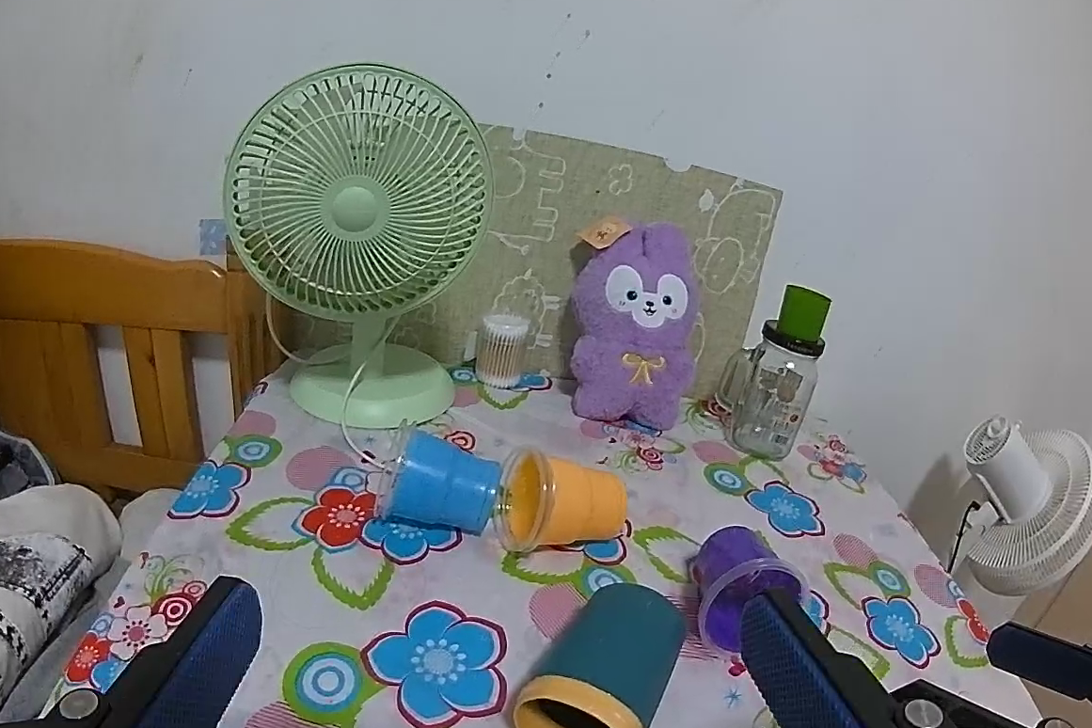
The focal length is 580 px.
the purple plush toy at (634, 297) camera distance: 59 cm
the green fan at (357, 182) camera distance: 40 cm
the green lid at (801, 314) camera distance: 54 cm
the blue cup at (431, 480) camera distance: 40 cm
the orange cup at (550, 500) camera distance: 39 cm
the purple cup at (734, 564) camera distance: 34 cm
